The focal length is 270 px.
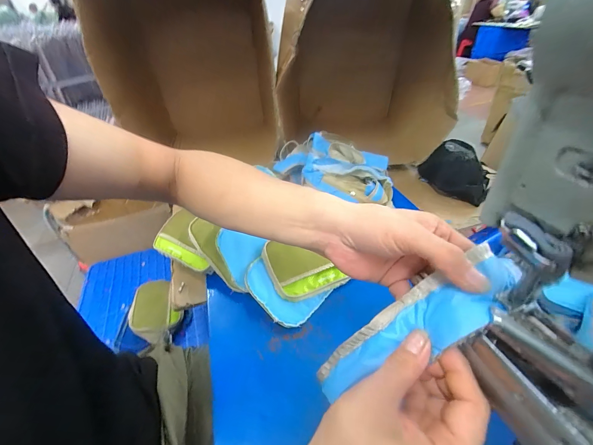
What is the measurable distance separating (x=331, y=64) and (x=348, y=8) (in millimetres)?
282

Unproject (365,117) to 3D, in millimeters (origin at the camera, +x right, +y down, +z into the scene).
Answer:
(345, -527, 1372)

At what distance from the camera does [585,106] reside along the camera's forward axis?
0.109 metres

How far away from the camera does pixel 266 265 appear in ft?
1.724

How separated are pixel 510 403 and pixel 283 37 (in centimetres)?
94.3

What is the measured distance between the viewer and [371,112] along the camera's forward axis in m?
1.349

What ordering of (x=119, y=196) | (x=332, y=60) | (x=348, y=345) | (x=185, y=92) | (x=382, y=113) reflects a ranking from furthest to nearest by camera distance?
(x=185, y=92), (x=382, y=113), (x=332, y=60), (x=119, y=196), (x=348, y=345)

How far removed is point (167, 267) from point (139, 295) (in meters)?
0.196

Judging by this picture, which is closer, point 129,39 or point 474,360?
point 474,360

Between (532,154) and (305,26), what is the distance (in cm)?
123.9

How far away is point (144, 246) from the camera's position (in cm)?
121.7

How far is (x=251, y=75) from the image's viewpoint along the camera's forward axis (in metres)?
1.276

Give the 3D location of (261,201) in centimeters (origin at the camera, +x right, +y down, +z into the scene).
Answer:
(-3.6, -2.2, 28.4)

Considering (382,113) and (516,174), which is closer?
(516,174)

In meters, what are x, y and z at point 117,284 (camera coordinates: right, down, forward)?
(-0.637, 0.219, 0.968)

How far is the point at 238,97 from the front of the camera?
1.392 meters

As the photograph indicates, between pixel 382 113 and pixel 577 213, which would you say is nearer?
pixel 577 213

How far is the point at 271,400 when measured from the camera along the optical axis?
1.380 ft

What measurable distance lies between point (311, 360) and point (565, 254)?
0.393 m

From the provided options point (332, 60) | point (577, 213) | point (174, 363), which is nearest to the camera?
point (577, 213)

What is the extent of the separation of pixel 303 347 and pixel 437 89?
114.1 cm

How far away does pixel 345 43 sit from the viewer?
42.75 inches

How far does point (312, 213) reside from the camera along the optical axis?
0.251 m
